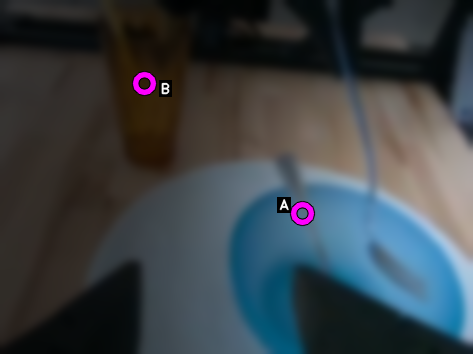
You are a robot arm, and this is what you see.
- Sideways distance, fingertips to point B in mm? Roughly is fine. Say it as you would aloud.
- fifty-three millimetres left
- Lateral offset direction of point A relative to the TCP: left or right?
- right
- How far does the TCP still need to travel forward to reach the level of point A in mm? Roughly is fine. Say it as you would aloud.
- two hundred thirty-two millimetres
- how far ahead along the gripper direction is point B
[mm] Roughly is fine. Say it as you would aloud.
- three hundred eighteen millimetres
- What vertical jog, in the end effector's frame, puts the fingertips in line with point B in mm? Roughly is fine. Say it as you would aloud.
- forty-five millimetres up
